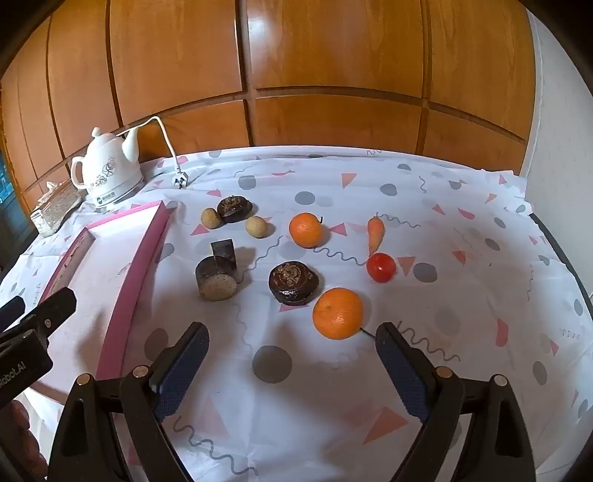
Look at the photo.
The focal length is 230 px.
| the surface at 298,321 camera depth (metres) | 0.187 |
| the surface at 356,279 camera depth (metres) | 0.220 |
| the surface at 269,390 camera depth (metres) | 0.142 |
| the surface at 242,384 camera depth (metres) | 0.145 |
